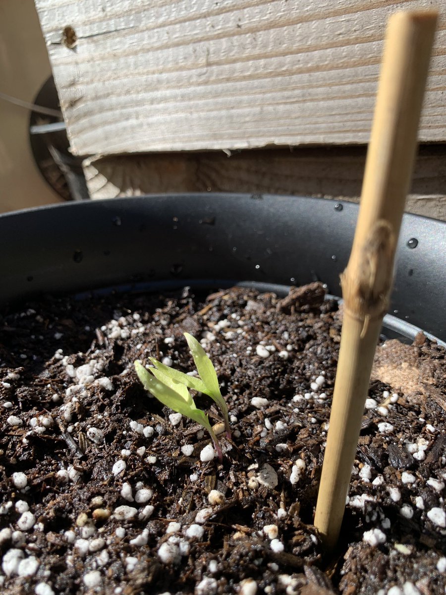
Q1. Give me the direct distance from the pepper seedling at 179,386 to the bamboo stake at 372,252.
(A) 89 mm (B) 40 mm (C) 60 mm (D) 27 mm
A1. A

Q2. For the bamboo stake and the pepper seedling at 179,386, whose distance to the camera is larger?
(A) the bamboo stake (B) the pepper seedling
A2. B

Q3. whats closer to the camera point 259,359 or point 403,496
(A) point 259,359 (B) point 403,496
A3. B

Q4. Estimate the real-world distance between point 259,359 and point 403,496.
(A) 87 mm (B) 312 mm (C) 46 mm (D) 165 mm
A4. A

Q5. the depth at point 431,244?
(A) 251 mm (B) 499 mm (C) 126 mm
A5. A

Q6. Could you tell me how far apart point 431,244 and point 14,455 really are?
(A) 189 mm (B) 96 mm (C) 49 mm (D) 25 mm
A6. A

